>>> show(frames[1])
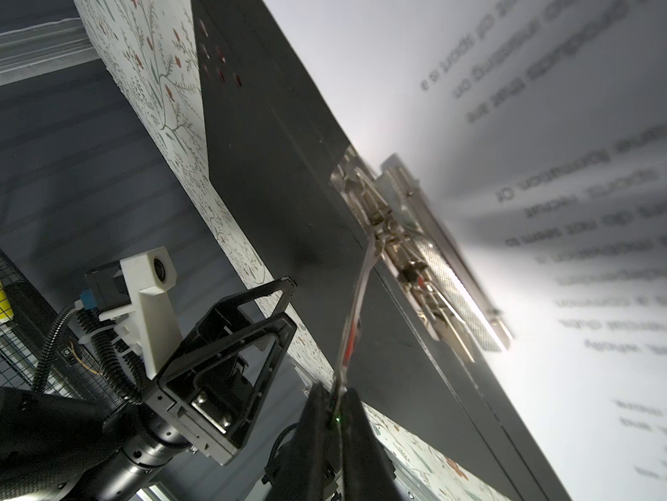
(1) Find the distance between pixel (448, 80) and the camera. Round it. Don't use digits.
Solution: Seven centimetres.
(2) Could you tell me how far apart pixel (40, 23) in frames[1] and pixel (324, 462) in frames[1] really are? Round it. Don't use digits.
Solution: Seventy-seven centimetres.
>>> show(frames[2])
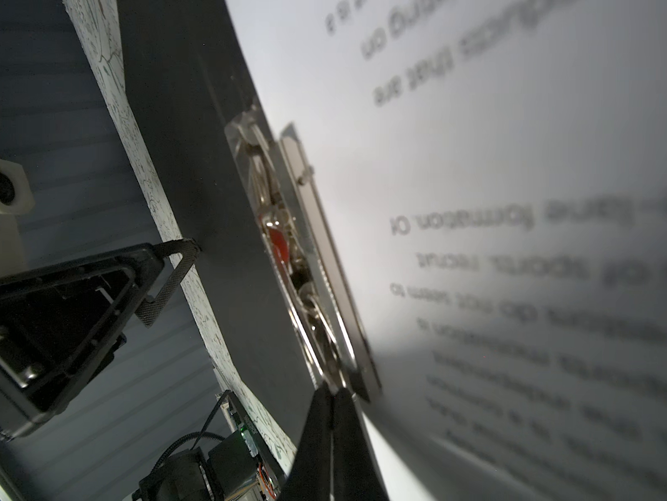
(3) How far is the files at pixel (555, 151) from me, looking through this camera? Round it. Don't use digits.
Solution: Three centimetres.
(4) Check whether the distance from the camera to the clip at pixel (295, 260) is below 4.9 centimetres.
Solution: Nope.
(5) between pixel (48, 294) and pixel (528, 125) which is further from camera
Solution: Pixel (48, 294).
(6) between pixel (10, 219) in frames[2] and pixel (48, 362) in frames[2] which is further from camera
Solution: Pixel (10, 219) in frames[2].
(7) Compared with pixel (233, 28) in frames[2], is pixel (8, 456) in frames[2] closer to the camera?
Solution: Nope.
